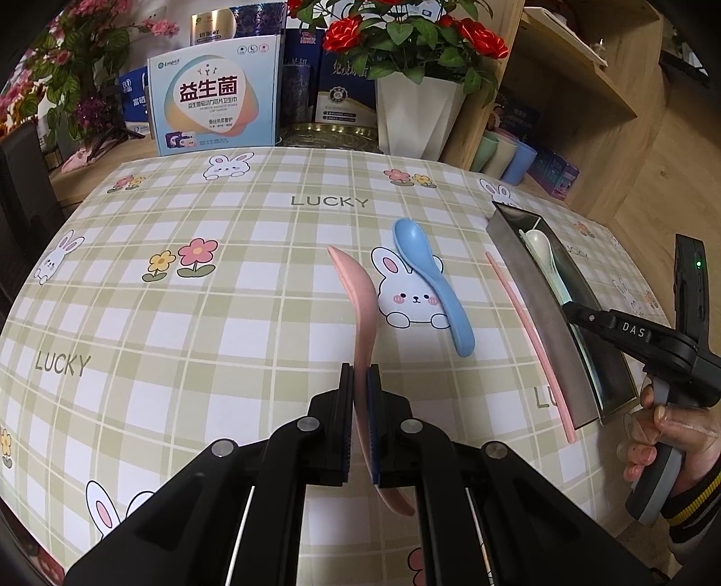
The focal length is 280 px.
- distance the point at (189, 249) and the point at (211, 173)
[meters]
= 0.172
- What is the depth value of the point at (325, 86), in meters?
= 0.518
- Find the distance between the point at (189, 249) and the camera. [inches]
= 9.2
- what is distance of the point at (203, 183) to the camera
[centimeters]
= 31.1
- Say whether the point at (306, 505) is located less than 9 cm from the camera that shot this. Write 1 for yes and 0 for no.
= 0
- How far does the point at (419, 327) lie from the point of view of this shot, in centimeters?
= 21.9
